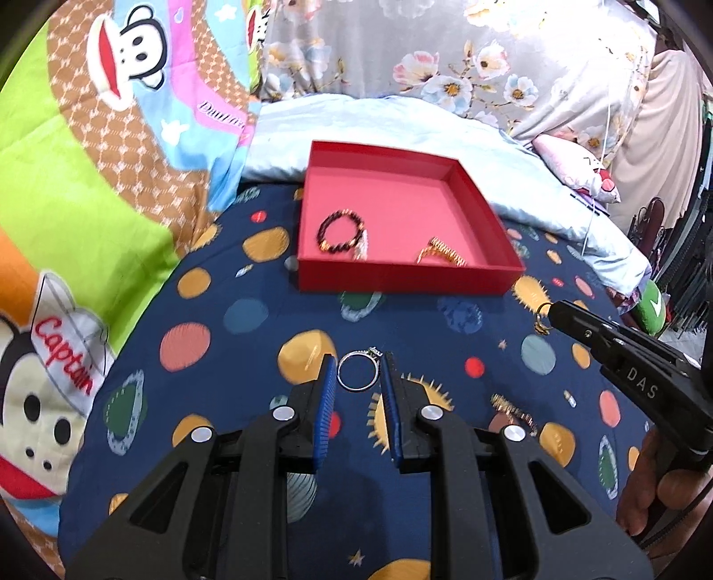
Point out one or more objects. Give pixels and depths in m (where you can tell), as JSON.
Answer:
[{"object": "dark bead bracelet", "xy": [341, 232]}, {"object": "gold bracelet", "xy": [441, 251]}, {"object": "thin silver ring", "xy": [357, 374]}, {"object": "red tray", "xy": [401, 286], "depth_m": 0.265}, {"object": "bright cartoon quilt", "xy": [89, 179]}]

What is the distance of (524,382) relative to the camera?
21.9 centimetres

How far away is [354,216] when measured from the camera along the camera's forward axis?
0.336 metres

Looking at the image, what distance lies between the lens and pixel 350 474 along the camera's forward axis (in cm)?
15.3

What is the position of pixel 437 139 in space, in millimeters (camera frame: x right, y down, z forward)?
(238, -443, 698)

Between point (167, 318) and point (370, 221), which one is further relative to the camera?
point (370, 221)

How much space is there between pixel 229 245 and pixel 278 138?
0.310 meters

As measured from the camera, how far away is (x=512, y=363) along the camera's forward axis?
233mm

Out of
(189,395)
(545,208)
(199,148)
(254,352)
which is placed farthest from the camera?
(545,208)

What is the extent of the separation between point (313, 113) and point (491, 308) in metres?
0.769

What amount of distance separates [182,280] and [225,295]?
59 mm

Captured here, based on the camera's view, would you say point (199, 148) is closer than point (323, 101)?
Yes

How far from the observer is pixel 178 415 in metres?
0.155

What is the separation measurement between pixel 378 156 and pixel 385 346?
12.08 inches

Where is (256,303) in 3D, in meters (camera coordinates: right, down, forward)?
(-0.093, 0.012, 0.244)

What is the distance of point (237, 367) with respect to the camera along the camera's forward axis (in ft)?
0.638

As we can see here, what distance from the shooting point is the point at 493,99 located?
88.4cm

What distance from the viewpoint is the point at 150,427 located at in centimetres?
14.0
